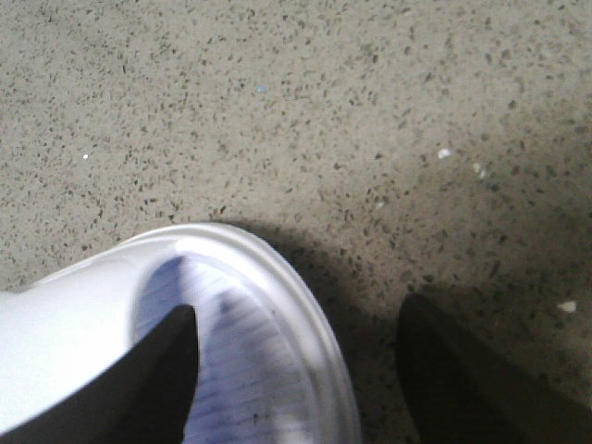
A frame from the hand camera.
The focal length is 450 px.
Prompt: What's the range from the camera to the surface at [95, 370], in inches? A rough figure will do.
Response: 5in

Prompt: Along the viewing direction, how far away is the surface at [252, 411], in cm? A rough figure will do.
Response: 13cm

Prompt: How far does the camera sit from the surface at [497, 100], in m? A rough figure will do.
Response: 0.13m

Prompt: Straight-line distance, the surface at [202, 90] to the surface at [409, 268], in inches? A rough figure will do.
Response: 4in

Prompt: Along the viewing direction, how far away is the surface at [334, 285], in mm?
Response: 142mm

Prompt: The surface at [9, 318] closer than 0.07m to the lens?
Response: No

